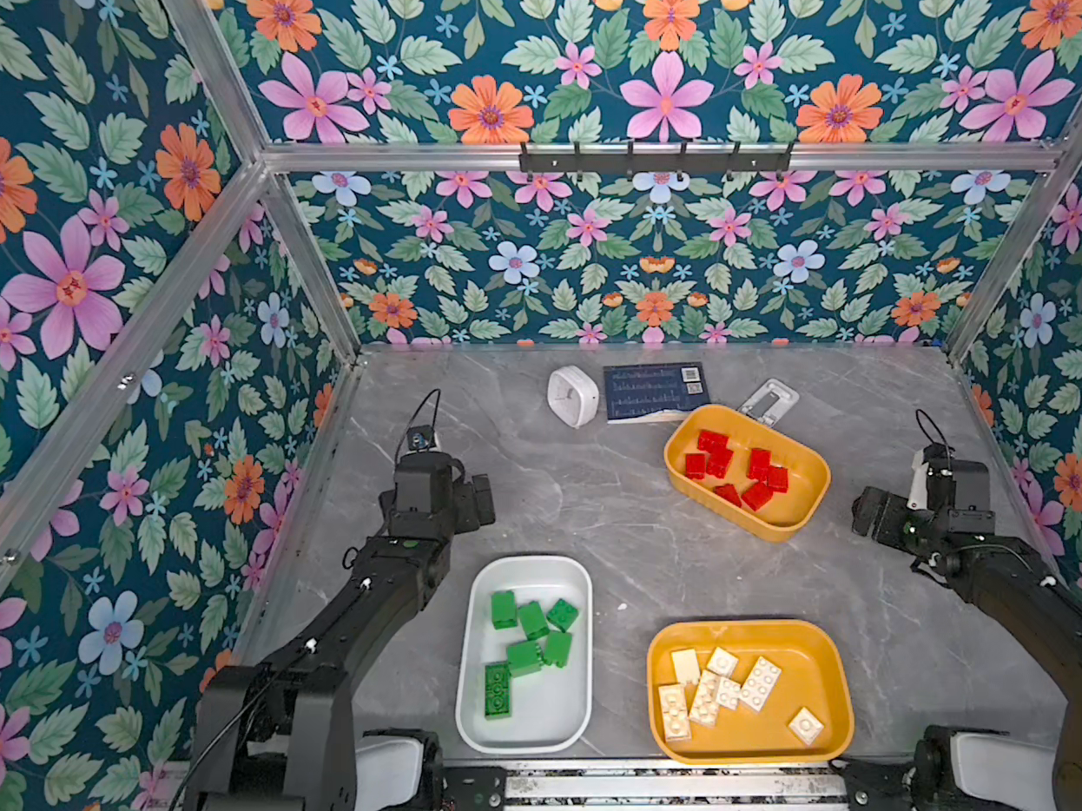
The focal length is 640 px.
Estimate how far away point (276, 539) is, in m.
1.02
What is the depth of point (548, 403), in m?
1.11
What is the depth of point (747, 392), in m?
1.15
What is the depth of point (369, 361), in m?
1.22
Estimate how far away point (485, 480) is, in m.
0.84
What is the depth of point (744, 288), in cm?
116.3
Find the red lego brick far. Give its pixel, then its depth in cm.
(715, 445), 105.2 cm
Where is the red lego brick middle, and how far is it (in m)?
(759, 460), 1.035 m
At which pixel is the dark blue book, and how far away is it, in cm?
(633, 393), 113.9 cm
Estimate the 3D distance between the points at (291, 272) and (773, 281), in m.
0.83
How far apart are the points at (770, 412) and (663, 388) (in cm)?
19.4
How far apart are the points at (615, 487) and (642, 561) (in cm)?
13.6
